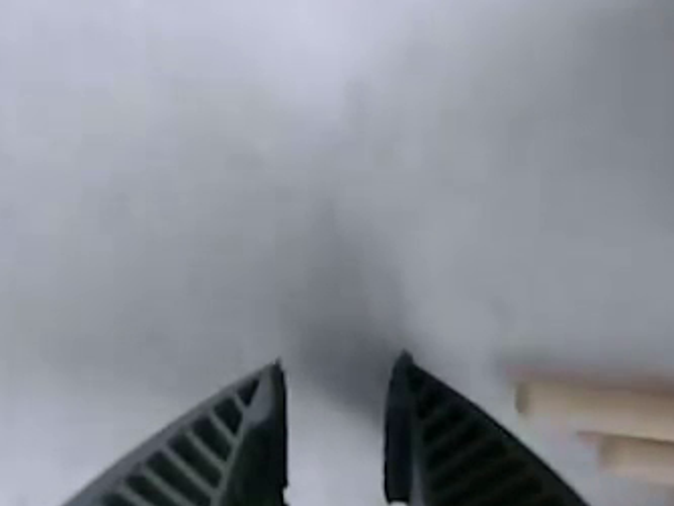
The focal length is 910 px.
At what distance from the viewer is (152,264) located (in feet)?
0.42

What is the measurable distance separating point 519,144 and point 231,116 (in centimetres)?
3.9

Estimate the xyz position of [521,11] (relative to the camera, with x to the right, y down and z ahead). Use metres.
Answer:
(0.024, -0.031, 0.118)

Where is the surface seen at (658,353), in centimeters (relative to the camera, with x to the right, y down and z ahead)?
(4.5, 1.4, 12.8)

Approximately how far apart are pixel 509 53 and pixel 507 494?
0.06 meters

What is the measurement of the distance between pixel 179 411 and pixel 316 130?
46 mm

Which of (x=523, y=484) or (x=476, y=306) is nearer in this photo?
(x=523, y=484)

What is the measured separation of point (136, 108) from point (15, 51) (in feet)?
0.06

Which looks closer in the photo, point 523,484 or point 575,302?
point 523,484

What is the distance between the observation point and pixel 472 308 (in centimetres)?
12.8

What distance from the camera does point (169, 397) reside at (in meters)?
0.13

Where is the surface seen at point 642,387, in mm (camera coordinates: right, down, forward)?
(43, 19, 130)

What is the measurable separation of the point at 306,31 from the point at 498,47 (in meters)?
0.03

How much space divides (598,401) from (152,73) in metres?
0.07

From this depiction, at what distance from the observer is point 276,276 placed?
12.8cm

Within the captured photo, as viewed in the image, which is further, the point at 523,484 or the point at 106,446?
the point at 106,446

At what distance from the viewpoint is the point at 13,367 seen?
0.436ft

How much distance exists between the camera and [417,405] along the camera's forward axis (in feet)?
0.38

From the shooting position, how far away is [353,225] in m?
0.13

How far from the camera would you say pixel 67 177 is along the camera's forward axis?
12.6 centimetres

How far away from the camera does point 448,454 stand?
0.350 feet
